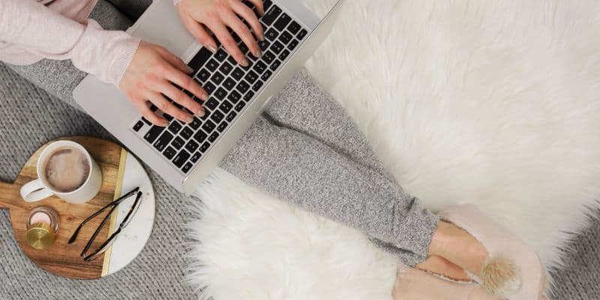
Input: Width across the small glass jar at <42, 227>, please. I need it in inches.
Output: 2.0
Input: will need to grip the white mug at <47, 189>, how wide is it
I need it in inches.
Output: 3.5
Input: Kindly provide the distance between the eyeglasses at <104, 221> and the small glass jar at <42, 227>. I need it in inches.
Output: 3.6
